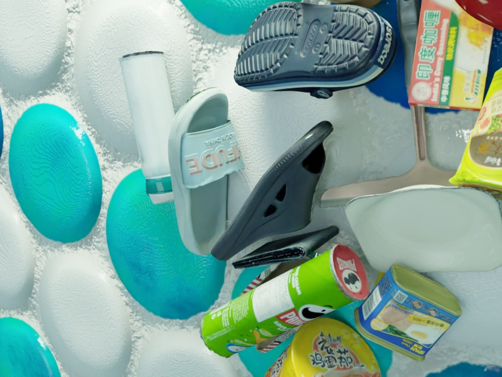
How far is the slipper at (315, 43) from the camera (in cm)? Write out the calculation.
Opposite edges: (240, 46), (394, 55)
Real size across the line of sight ≈ 18.4 cm
Apparent size = √((394 − 240)² + (55 − 46)²) = 154 px
Focal length ≈ 550 px
Distance = focal length × real size / apparent size = 550 × 18.4 / 154 = 65.7 cm
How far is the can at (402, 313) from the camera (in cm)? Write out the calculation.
Opposite edges: (380, 273), (453, 323)
Real size across the line of sight ≈ 10.8 cm
Apparent size = √((453 − 380)² + (323 − 273)²) = 88 px
Distance = focal length × real size / apparent size = 550 × 10.8 / 88 = 67.5 cm
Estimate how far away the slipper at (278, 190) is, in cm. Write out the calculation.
Opposite edges: (323, 121), (226, 260)
Real size across the line of sight ≈ 22.5 cm
Apparent size = √((323 − 226)² + (260 − 121)²) = 169 px
Distance = focal length × real size / apparent size = 550 × 22.5 / 169 = 73.2 cm
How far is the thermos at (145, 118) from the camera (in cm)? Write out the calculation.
Opposite edges: (140, 52), (169, 201)
Real size across the line of sight ≈ 23.0 cm
Apparent size = √((169 − 140)² + (201 − 52)²) = 152 px
Distance = focal length × real size / apparent size = 550 × 23.0 / 152 = 83.2 cm
